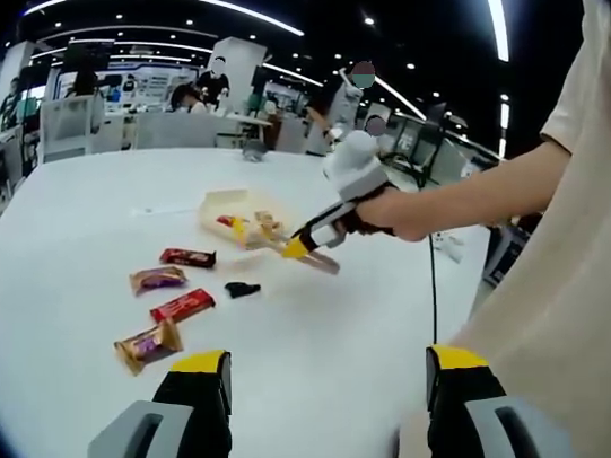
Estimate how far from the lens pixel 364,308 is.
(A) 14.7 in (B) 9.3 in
(A)
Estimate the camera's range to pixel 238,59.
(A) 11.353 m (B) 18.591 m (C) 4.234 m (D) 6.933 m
(C)
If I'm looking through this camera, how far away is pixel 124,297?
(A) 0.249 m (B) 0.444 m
(A)
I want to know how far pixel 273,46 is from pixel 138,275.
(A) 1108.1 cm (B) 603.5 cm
(B)
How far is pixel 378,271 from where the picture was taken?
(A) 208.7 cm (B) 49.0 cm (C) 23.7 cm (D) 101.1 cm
(B)
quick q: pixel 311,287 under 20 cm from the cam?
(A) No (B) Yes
(A)
